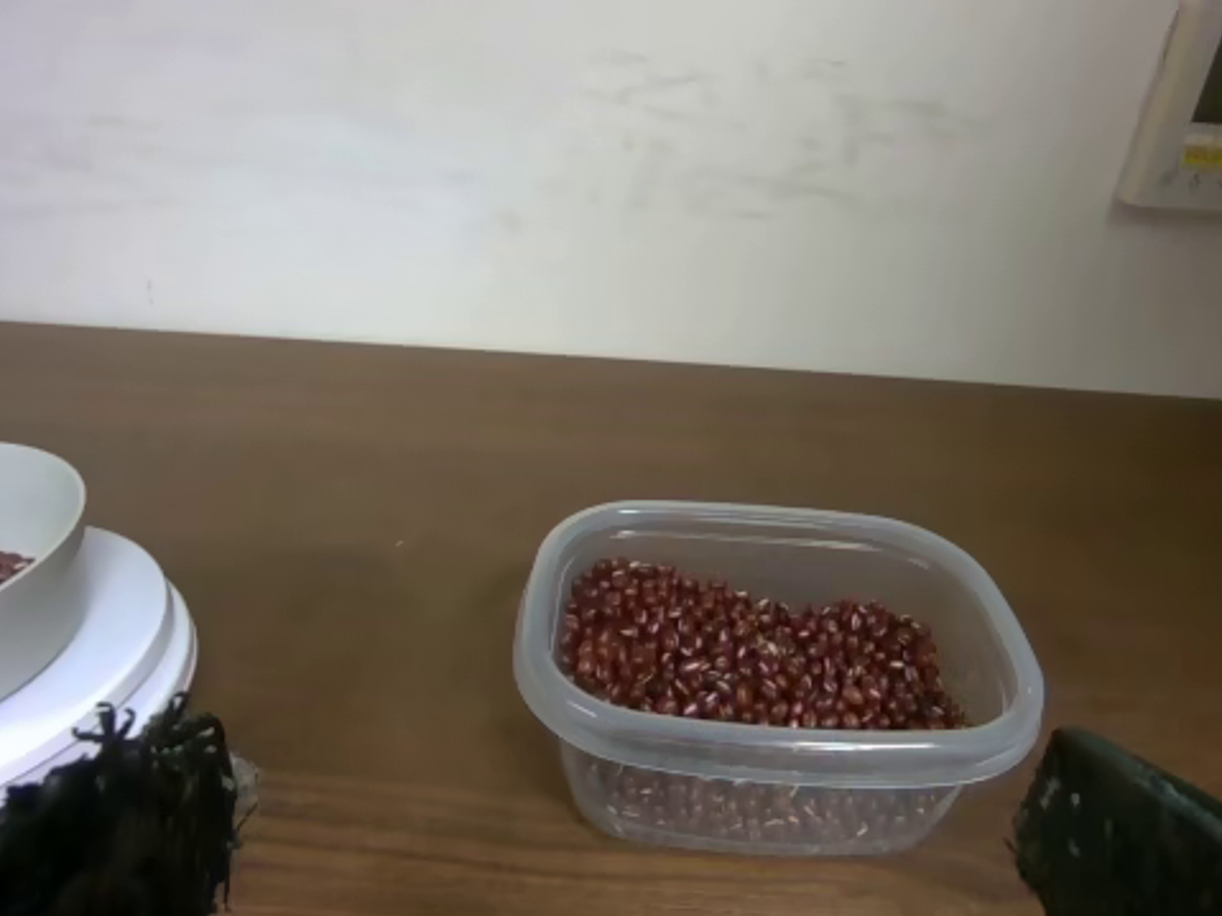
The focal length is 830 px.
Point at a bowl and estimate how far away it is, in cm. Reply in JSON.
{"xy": [684, 782], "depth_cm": 24.3}
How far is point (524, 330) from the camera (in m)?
0.623
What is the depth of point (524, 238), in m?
0.589
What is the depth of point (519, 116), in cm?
55.0
